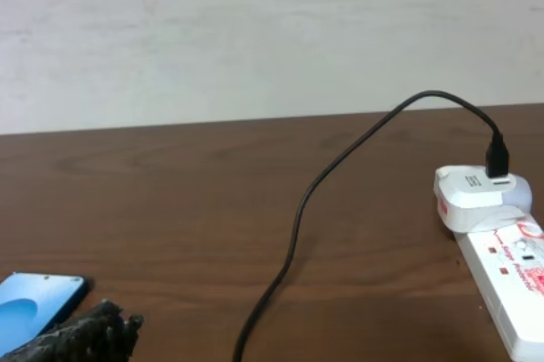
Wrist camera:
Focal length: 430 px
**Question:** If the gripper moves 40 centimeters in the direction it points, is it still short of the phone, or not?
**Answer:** No.

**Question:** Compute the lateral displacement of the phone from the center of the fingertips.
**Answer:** 22.8 centimeters left to line up with the phone.

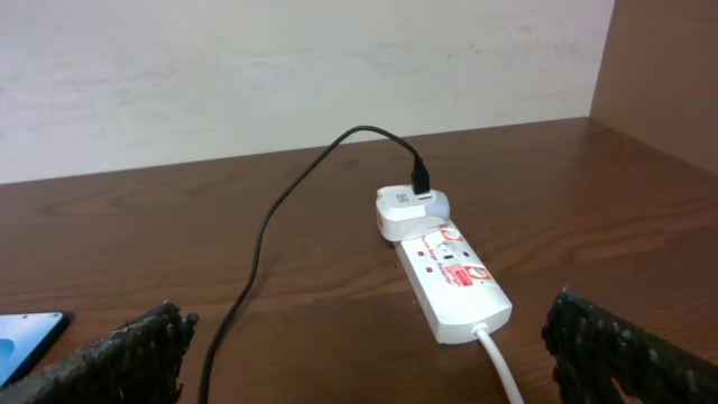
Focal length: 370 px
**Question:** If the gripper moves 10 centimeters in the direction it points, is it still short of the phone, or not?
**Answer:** Yes.

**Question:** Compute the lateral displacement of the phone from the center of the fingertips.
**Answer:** 27.3 centimeters left to line up with the phone.

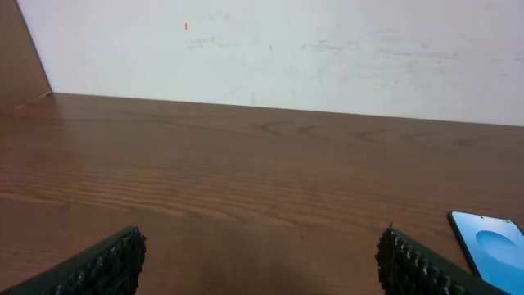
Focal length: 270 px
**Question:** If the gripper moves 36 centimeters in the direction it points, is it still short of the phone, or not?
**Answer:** No.

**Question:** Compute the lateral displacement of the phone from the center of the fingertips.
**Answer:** 26.4 centimeters right to line up with the phone.

